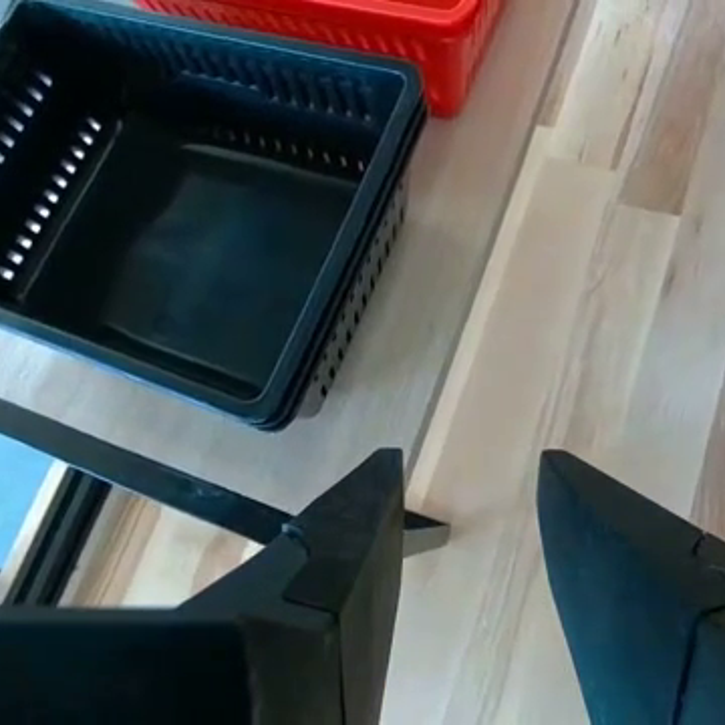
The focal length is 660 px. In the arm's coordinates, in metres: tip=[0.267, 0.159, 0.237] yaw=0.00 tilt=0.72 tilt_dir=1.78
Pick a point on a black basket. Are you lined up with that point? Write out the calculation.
Black basket: at (143, 204)
Going straight down, the gripper lands at: (529, 567)
Gap right in the picture ≈ -0.141 m
Gap up in the picture ≈ 0.132 m
Picture right, in the arm's axes = (cos(yaw), sin(yaw)) = (cos(0.00), sin(0.00)) = (1.000, 0.000)
Picture up, in the arm's axes = (-sin(yaw), cos(yaw)) = (0.000, 1.000)
Move = gap right × picture right + gap up × picture up = -0.141 × (1.000, 0.000) + 0.132 × (0.000, 1.000) = (-0.141, 0.132) m
Target = tip + move = (0.267, 0.159) + (-0.141, 0.132) = (0.126, 0.291) m
Length of the move = √((-0.141)² + 0.132²) = 0.193 m
Lined up (within 0.02 m)? 0.193 ≥ 0.02, so no
